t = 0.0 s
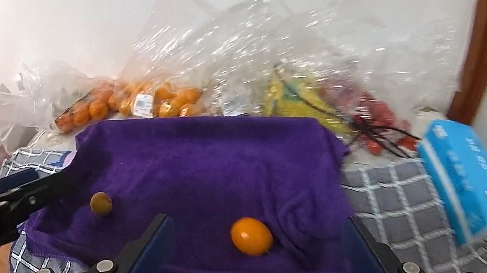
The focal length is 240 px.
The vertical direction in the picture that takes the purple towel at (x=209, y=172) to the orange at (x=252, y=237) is down.
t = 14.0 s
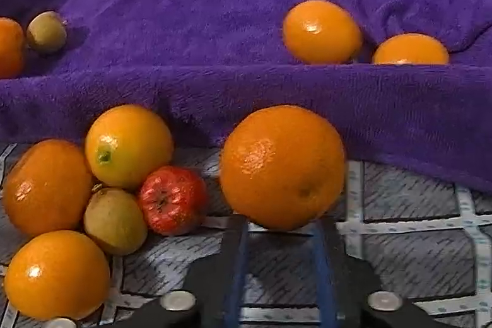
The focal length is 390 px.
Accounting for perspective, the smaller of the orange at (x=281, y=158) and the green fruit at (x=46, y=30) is the green fruit.
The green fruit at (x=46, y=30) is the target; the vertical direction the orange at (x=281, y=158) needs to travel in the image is up.
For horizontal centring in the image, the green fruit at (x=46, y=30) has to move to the right.
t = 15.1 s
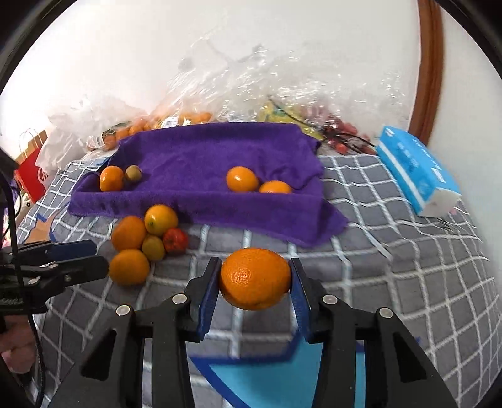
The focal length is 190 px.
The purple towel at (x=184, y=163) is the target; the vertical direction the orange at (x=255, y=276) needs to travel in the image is up.
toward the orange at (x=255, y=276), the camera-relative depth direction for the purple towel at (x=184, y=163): closer
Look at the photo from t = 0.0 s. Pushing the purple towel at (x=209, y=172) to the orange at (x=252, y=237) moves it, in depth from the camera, closer
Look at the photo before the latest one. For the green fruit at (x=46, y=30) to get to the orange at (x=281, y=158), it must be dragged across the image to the right.
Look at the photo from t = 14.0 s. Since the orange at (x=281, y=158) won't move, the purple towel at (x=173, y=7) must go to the right in the image to meet it.
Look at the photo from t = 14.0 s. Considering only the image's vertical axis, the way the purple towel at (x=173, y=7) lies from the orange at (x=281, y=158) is up.
